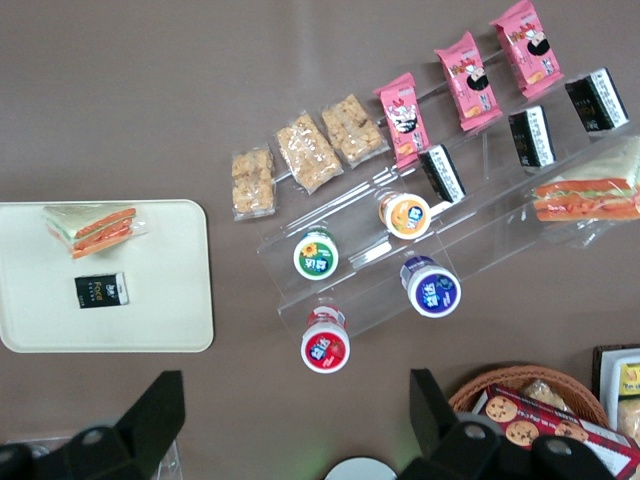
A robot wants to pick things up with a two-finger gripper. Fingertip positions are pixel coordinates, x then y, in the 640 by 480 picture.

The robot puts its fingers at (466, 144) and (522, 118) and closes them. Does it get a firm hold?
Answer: No

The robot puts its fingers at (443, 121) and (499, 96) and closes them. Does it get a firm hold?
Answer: Yes

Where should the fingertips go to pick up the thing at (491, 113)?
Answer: [[437, 99], [490, 76]]

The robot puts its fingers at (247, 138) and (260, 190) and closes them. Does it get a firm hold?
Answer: No

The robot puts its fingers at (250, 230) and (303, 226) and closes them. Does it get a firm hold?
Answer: No

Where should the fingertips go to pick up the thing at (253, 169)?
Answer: [[227, 187], [283, 180]]

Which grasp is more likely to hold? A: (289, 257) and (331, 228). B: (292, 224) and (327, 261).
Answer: A

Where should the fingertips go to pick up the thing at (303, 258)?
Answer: [[288, 247], [344, 259]]

